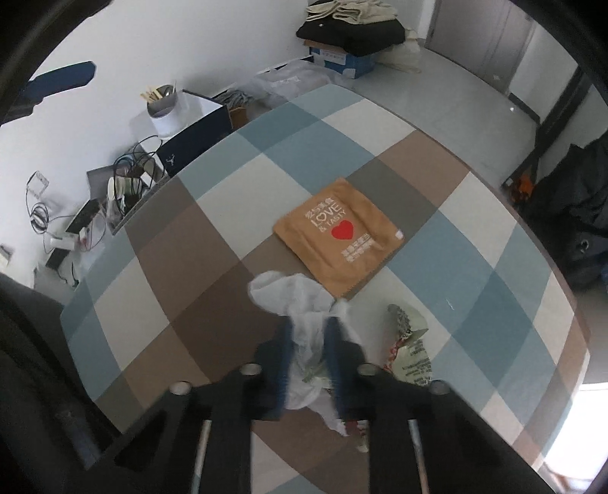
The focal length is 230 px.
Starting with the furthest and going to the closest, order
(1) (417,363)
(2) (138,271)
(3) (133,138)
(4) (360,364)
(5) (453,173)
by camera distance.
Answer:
(3) (133,138) > (5) (453,173) > (2) (138,271) > (1) (417,363) > (4) (360,364)

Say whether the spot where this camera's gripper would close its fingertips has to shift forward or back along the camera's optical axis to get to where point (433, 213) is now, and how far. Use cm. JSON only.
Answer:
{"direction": "forward", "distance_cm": 2.0}

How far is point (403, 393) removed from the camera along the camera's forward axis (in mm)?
65

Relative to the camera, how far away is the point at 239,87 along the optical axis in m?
0.690

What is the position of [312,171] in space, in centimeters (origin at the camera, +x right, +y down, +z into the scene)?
(0.2, -6.7, 16.1)

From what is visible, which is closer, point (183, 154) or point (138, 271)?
point (138, 271)

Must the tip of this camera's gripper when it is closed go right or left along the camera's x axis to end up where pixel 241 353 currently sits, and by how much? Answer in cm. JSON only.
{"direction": "left", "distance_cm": 4.1}

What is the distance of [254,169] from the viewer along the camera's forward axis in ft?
0.536

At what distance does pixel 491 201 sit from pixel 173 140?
26.68 inches

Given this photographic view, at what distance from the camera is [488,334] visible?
4.76 inches

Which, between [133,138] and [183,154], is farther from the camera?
[133,138]

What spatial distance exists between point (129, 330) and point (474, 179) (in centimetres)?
30.1

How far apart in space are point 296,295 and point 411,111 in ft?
3.569

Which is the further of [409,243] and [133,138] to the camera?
[133,138]

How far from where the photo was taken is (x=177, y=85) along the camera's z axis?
0.598 m

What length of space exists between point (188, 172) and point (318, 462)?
0.230 meters

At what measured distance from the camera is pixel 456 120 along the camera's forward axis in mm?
821

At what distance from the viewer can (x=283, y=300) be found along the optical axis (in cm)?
13.0

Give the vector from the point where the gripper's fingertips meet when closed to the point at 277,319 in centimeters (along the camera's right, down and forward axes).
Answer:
(-1.9, -0.5, 0.1)

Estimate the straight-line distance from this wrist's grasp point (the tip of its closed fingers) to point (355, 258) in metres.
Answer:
0.047

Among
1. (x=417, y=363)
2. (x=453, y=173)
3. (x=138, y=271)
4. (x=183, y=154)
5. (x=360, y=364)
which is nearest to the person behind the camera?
(x=360, y=364)

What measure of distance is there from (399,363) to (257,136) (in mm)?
198

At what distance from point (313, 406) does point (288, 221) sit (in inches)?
4.45

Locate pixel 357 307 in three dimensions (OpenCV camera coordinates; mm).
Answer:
(27, 25, 131)

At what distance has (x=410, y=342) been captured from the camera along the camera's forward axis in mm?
108

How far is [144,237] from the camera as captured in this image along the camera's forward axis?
148 millimetres

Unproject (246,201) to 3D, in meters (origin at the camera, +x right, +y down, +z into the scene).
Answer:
(-0.044, -0.043, 0.155)
